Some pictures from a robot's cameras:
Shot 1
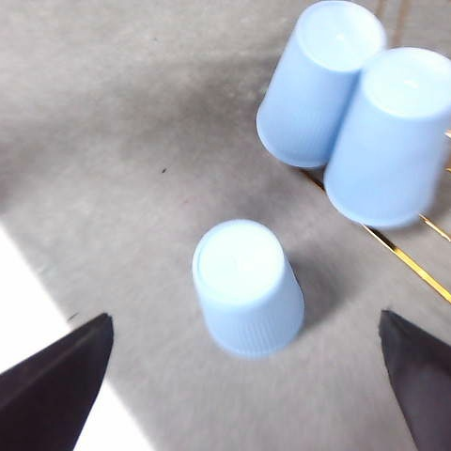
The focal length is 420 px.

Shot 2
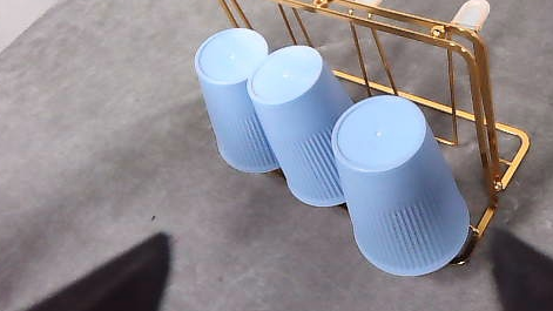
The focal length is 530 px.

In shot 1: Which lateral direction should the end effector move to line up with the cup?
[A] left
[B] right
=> [B] right
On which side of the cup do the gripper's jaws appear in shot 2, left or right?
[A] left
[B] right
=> [A] left
